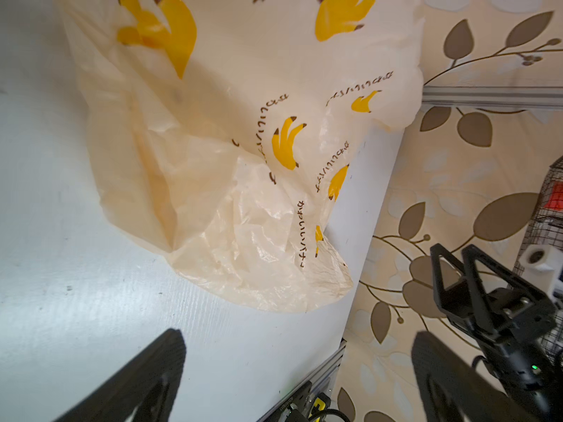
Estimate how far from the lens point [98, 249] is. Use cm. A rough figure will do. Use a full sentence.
Point [98, 249] is at a depth of 18 cm.
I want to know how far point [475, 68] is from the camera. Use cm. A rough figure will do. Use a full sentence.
In this image, the depth of point [475, 68] is roughly 48 cm.
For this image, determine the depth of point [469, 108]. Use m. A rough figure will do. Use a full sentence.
Point [469, 108] has a depth from the camera of 0.58 m.
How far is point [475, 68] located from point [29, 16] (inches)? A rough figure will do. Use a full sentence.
The real-world distance between point [475, 68] and point [29, 16] is approximately 27 in.
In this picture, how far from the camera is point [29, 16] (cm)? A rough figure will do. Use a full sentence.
Point [29, 16] sits 13 cm from the camera.
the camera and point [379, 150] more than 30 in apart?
No.
